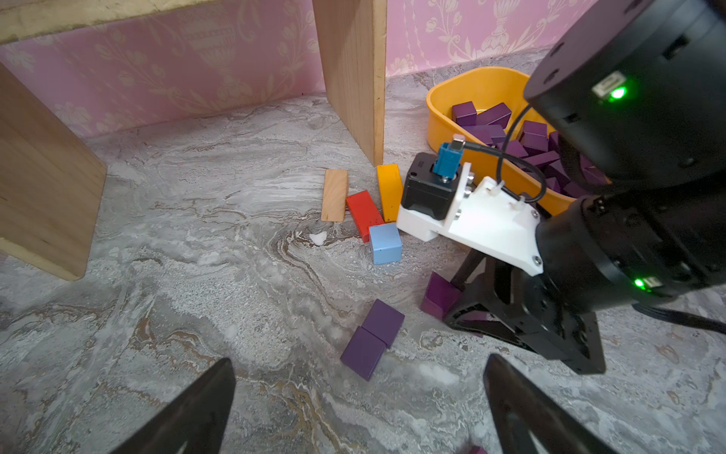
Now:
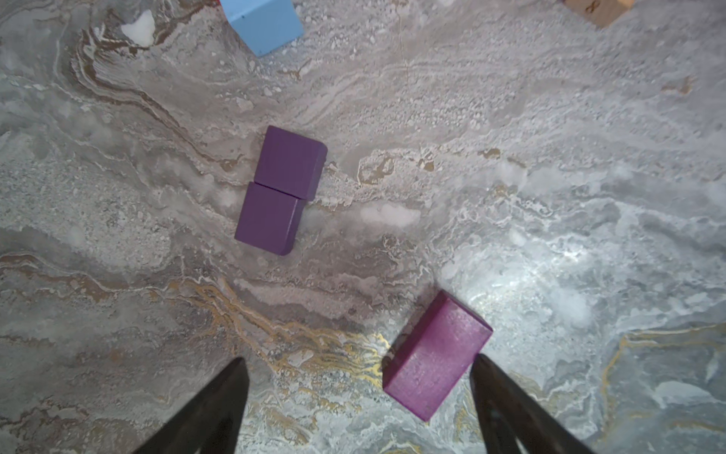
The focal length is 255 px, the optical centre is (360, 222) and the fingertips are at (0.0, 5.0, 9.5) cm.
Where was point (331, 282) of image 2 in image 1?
[392, 415]
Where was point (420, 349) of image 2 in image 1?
out of view
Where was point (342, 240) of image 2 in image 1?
[404, 383]
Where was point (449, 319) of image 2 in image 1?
out of view
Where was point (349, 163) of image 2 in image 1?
[415, 332]
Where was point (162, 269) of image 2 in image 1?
[276, 370]
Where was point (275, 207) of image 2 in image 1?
[371, 345]
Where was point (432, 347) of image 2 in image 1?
out of view
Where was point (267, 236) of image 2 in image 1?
[362, 364]
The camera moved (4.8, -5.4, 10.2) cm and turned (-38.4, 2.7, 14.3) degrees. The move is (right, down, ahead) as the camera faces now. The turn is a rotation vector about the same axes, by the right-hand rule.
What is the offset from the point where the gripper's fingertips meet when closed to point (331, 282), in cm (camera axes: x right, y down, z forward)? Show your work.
Same point in image 1: (392, 415)
Lens distortion: small, but non-square pixels can throw off triangulation
Depth ≈ 14.9 cm
Right of the camera ≈ -1.7 cm
Down from the camera ≈ 3.3 cm
From the fingertips = (right, down, depth) − fingertips = (-1.7, 3.3, 14.9) − (0.0, 5.0, 9.5) = (-1.7, -1.7, 5.4) cm
Between the fingers? no
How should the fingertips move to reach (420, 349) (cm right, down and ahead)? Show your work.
Same point in image 1: out of view, so can't triangulate
Depth ≈ 13.3 cm
Right of the camera ≈ 3.1 cm
Down from the camera ≈ 6.2 cm
From the fingertips = (right, down, depth) − fingertips = (3.1, 6.2, 13.3) − (0.0, 5.0, 9.5) = (3.1, 1.2, 3.8) cm
Between the fingers? no
